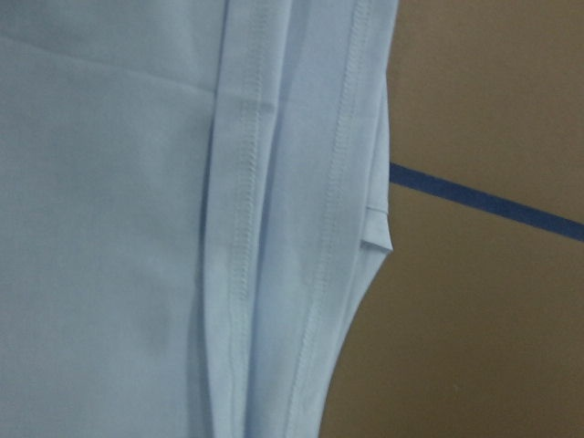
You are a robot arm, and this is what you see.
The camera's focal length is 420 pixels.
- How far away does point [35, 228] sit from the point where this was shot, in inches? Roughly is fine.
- 7 in
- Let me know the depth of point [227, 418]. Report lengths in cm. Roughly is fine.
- 19 cm
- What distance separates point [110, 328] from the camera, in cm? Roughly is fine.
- 18 cm
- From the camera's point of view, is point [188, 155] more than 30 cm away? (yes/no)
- no
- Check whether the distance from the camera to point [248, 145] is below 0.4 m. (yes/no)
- yes
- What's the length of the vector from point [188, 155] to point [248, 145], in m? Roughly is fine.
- 0.03 m
